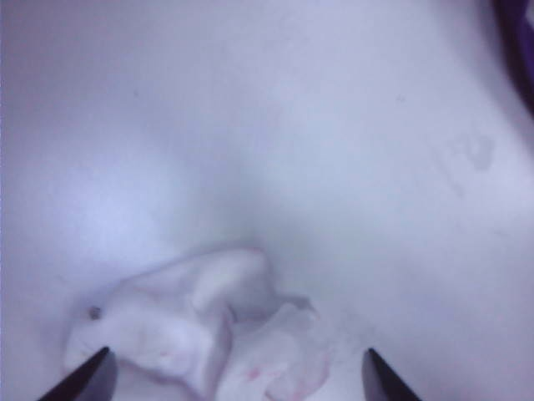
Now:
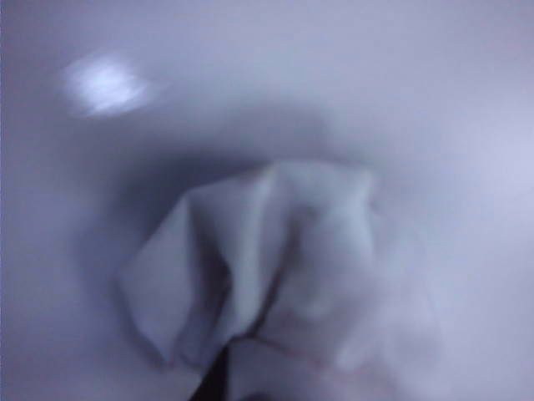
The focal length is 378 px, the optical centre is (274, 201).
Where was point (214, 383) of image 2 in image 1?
on the gripper
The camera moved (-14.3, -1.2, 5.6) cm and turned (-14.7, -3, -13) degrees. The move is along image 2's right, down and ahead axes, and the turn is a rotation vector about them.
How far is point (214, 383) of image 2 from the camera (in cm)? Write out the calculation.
In image 1: it moves with the camera, so can't triangulate
Depth by eye ≈ 8.1 cm
